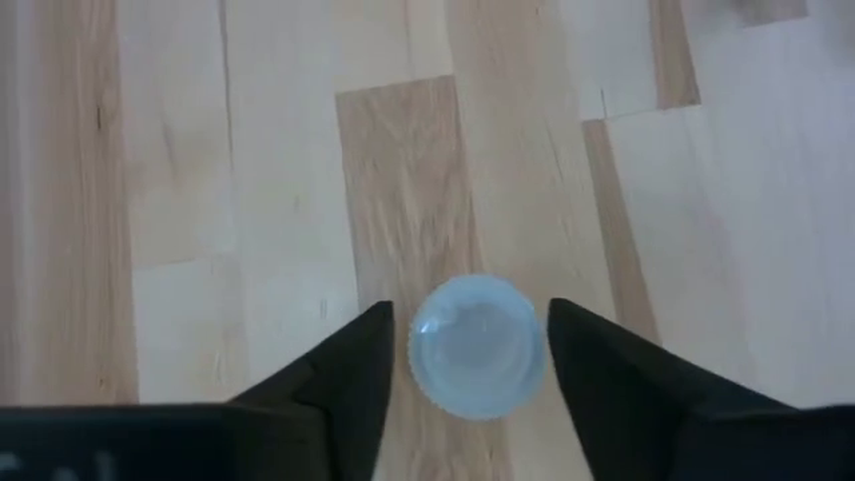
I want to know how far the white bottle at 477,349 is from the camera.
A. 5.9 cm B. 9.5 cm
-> B
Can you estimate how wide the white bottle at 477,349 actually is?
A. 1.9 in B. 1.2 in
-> B
